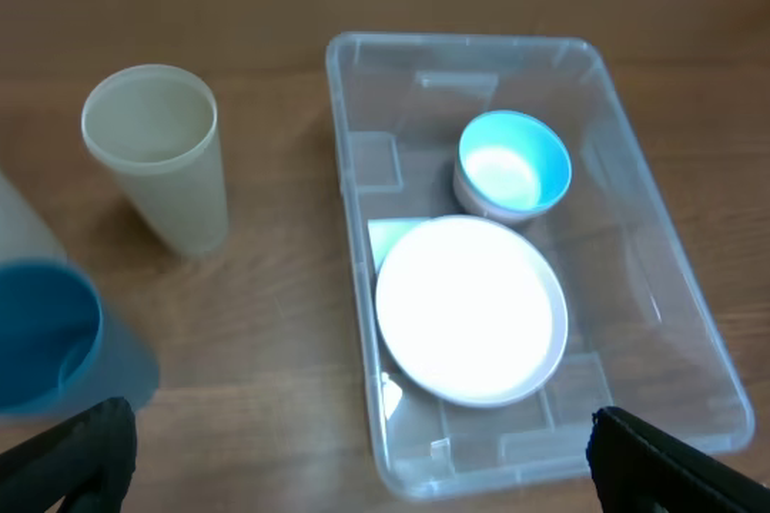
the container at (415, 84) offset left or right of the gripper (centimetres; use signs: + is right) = 5.1
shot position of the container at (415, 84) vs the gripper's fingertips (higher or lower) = higher
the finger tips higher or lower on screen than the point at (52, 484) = higher
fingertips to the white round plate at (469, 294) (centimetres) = 37.8
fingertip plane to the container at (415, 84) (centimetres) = 43.3
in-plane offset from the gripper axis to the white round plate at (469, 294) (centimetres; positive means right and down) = (10.3, 16.2)
